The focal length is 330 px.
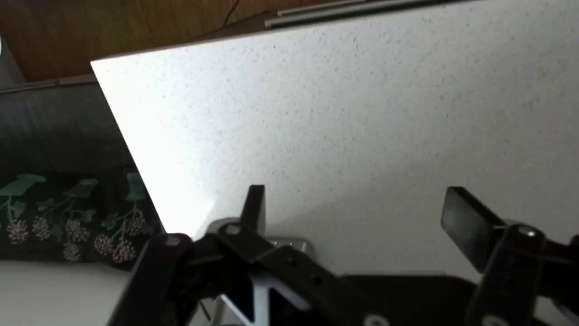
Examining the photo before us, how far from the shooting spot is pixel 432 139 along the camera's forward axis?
481mm

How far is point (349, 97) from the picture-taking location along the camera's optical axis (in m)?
0.47

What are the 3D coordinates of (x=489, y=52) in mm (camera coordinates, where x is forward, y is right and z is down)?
(407, 243, -138)

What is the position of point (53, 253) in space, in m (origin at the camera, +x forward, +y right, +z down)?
(1.068, -0.767, 0.289)

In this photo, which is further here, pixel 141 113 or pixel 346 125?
pixel 141 113

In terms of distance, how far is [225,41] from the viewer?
46.5cm

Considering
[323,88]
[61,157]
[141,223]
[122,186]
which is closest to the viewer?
[323,88]

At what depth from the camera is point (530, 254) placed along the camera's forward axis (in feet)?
0.32

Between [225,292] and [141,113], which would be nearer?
[225,292]

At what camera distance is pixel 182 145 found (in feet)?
1.88

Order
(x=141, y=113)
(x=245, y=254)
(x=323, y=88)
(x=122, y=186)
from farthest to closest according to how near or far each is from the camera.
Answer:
(x=122, y=186)
(x=141, y=113)
(x=323, y=88)
(x=245, y=254)

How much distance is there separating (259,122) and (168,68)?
6.32 inches

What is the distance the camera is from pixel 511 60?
408 millimetres

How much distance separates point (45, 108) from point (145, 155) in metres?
0.77

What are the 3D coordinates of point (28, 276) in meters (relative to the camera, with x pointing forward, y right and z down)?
(1.110, -0.882, 0.377)

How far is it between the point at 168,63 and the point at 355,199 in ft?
1.21

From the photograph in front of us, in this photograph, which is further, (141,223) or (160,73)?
(141,223)

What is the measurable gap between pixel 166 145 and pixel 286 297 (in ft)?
1.79

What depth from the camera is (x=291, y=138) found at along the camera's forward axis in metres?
0.53

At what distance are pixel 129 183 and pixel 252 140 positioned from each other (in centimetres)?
71.1

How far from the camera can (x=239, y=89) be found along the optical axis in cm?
49.9

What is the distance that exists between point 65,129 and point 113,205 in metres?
0.33

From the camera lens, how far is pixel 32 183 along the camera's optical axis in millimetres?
1179
